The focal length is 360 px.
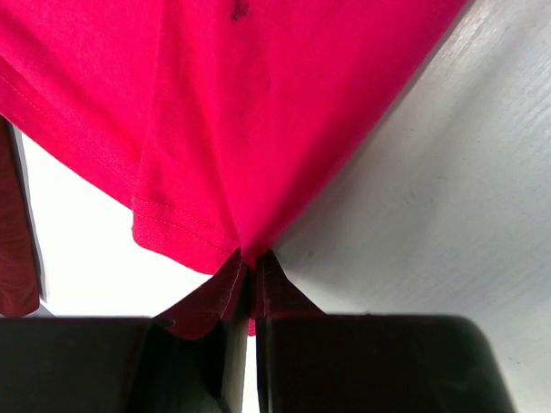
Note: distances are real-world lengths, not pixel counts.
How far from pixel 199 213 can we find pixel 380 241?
0.248 feet

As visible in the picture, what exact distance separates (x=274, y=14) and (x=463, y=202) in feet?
0.243

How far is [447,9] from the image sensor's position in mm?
81

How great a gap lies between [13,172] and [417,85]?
244 millimetres

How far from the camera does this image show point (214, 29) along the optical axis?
10.6 cm

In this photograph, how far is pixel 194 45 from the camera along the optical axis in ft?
0.374

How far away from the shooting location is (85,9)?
0.422ft

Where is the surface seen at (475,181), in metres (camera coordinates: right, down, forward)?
(0.053, -0.007, 0.095)

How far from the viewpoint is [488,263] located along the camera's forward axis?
104 mm

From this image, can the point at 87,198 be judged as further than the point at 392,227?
Yes

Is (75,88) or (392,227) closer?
(392,227)

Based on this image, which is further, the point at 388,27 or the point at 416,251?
the point at 416,251

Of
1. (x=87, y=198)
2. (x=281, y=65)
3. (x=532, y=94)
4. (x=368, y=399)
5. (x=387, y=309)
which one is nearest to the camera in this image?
(x=368, y=399)

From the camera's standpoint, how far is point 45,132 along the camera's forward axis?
0.167 meters

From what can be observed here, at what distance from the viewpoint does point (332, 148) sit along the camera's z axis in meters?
0.109

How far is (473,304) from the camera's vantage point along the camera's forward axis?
113 millimetres

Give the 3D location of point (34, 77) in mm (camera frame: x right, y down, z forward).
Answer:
(-106, -57, 154)

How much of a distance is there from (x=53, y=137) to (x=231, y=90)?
0.107 metres

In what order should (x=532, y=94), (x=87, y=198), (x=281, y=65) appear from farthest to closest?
(x=87, y=198), (x=281, y=65), (x=532, y=94)

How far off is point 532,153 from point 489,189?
0.013 m

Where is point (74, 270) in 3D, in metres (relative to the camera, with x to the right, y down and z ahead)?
(-0.156, 0.050, 0.269)

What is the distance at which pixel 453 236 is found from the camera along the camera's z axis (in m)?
0.105

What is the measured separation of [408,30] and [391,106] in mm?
19
